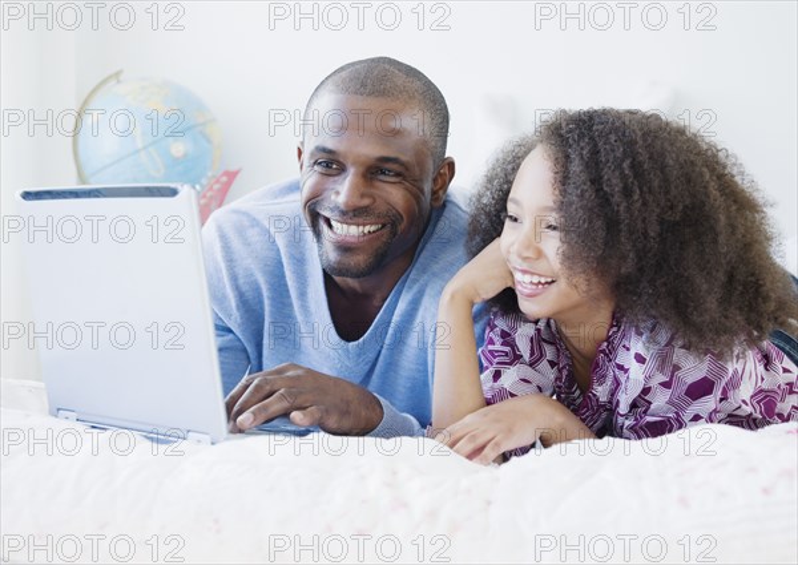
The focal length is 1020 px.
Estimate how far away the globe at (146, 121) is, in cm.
255.7
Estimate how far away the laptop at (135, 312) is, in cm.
95.8
